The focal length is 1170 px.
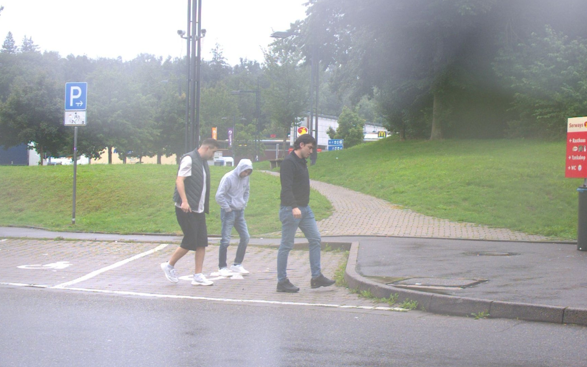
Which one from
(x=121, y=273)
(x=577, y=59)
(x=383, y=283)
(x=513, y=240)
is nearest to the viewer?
(x=383, y=283)

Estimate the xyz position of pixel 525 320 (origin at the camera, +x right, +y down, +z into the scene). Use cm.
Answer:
(218, 128, 1103)

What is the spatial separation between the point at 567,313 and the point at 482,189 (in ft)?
58.3

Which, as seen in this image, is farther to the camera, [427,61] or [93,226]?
[427,61]

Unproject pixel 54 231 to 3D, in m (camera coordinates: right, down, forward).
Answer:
(-5.00, 1.00, 24.40)

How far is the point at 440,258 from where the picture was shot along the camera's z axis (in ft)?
53.6

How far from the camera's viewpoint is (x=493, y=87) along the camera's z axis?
160ft

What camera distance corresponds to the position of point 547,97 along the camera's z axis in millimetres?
41721

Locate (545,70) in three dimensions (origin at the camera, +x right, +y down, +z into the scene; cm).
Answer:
(873, -387, 4046)

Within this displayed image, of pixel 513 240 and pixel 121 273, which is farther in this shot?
pixel 513 240

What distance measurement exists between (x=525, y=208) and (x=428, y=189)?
3629mm

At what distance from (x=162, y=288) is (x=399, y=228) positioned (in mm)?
8371

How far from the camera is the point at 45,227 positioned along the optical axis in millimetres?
25083

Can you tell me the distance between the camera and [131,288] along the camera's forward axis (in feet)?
48.2

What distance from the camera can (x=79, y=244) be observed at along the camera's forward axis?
21487 millimetres

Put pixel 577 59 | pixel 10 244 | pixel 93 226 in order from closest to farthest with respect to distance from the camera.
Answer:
pixel 10 244
pixel 93 226
pixel 577 59

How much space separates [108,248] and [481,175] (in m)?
12.8

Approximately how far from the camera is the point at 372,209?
2603cm

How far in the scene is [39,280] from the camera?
51.6ft

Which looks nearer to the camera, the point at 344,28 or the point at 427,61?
the point at 344,28

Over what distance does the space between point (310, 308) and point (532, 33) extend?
111 feet

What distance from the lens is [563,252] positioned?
17413mm

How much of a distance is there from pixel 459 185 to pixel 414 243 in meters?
10.5
